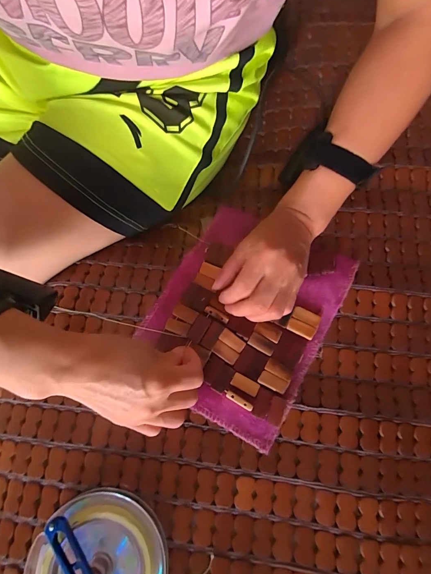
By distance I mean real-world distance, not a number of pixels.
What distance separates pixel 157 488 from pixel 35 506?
11.4cm

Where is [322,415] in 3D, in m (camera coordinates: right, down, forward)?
(0.104, 0.126, 0.290)

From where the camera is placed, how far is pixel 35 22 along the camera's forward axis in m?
0.209

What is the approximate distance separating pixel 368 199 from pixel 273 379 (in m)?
0.244

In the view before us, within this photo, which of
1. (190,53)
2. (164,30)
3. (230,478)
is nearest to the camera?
(164,30)

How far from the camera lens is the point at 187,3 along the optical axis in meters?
0.192

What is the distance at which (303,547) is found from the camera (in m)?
0.262

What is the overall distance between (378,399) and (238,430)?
0.465 feet

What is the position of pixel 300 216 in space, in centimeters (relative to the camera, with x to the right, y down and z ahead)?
(8.8, -7.2, 30.9)

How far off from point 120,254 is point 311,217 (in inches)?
8.92

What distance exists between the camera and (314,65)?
0.425 metres

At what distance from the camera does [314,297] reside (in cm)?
32.6

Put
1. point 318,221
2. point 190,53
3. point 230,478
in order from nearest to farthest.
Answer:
point 190,53
point 230,478
point 318,221

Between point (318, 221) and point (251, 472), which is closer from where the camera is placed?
point (251, 472)

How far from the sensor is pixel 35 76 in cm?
29.9

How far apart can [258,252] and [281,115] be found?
10.48 inches

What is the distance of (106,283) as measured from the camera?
0.344 meters

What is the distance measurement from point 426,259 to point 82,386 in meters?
0.375

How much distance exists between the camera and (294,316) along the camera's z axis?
12.49 inches

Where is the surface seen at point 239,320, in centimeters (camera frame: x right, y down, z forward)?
(2.6, 3.6, 31.7)

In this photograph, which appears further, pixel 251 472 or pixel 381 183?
pixel 381 183

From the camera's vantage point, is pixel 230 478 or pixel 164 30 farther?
pixel 230 478

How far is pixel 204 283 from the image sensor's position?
328 millimetres
